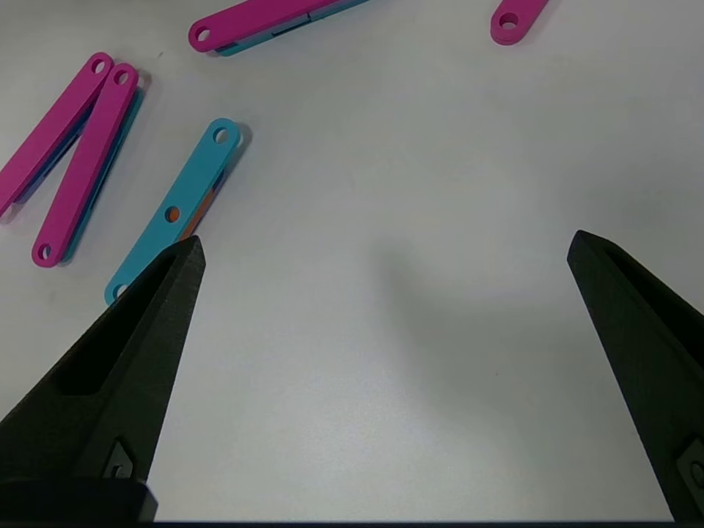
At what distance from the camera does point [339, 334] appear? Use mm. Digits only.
232
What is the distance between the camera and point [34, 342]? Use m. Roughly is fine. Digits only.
0.28
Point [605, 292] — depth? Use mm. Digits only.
105
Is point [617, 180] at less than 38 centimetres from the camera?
Yep
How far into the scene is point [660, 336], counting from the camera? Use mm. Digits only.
85
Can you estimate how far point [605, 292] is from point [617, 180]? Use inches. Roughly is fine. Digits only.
5
